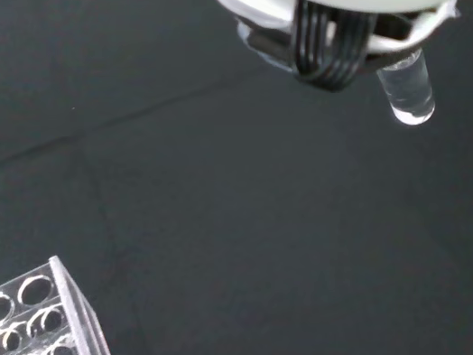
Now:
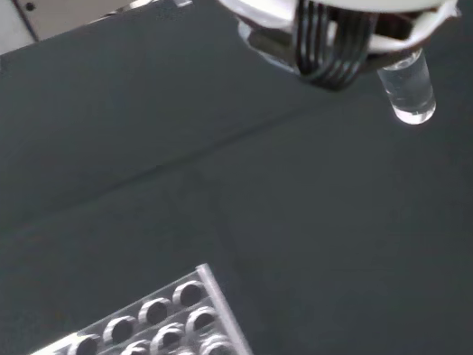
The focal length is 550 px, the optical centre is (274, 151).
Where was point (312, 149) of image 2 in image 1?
[210, 133]
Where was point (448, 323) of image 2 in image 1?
[326, 319]
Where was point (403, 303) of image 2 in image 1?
[284, 297]
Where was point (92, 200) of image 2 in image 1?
out of view
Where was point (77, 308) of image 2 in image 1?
out of view
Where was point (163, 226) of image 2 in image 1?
[36, 212]
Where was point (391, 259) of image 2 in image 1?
[277, 251]
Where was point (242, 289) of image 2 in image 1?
[114, 282]
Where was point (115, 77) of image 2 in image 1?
[5, 47]
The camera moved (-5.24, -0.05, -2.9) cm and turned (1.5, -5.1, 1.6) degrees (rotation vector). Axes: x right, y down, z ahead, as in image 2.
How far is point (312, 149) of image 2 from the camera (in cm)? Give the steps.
Same point in image 1: (210, 133)
Lens distortion: small
Without the rotation = (210, 133) rotated by (-1.5, 5.1, -1.6) degrees = (259, 149)
Disparity in x = 259 − 312 = -53 px
Pixels from centre = 259 − 274 = -15 px
Depth = (focal length × move right − pixels from centre × move ahead) / disparity = (550 × (-5.24) − (-15) × (-2.9)) / (-53) = (-2882 − 43.5) / (-53) = -2925.5 / (-53) = 55.2 cm
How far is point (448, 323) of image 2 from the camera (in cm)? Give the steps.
Same point in image 1: (326, 319)
Lens distortion: small
Without the rotation = (326, 319) rotated by (-1.5, 5.1, -1.6) degrees = (382, 335)
Disparity in x = 382 − 448 = -66 px
Pixels from centre = 382 − 274 = 108 px
Depth = (focal length × move right − pixels from centre × move ahead) / disparity = (550 × (-5.24) − 108 × (-2.9)) / (-66) = (-2882 − (-313.2)) / (-66) = -2568.8 / (-66) = 38.9 cm
